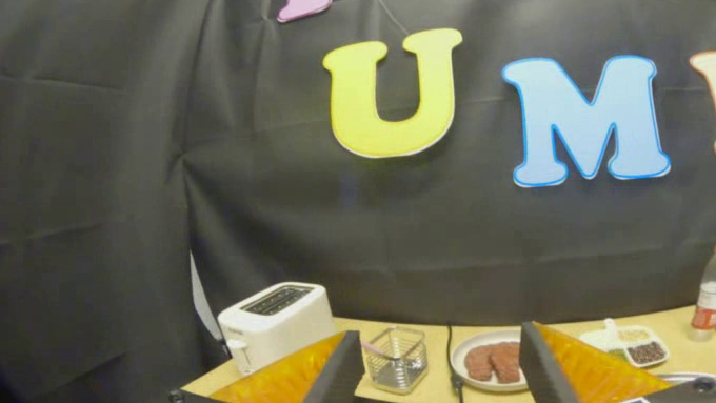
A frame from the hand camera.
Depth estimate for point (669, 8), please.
42.9 cm from the camera.
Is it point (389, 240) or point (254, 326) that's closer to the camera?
Point (254, 326) is closest.
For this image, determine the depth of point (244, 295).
Point (244, 295) sits about 97.2 cm away.
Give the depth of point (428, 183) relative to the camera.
Its depth is about 72.4 cm.
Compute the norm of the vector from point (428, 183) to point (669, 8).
My estimate is 85.7 cm.
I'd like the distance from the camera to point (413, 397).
49.1 cm, roughly.
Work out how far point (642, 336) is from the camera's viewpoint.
42.9 cm.
